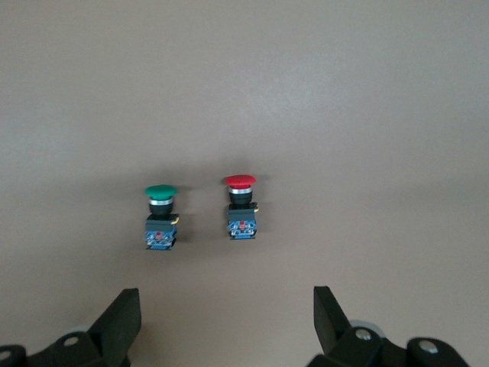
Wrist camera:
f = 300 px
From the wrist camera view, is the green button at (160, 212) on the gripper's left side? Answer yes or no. yes
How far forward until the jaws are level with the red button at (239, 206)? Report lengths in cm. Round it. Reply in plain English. The red button at (239, 206): 21 cm.
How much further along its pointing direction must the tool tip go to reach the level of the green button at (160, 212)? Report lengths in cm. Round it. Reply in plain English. That'd be 21 cm.
